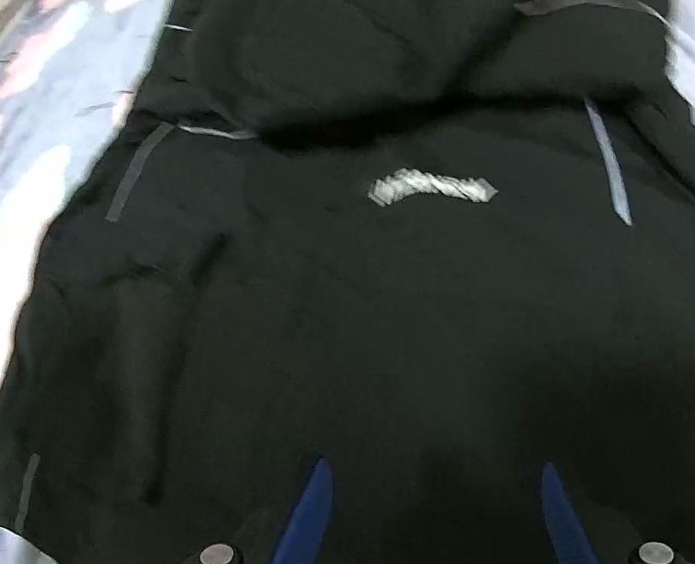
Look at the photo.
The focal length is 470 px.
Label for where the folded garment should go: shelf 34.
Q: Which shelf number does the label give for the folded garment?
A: The label gives shelf 34.
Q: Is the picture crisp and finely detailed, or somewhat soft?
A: The picture is somewhat soft, with little fine detail.
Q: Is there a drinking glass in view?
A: No, there is no drinking glass in view.
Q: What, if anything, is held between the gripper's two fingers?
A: Nothing
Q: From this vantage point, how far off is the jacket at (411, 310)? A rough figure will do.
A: 0.23 m
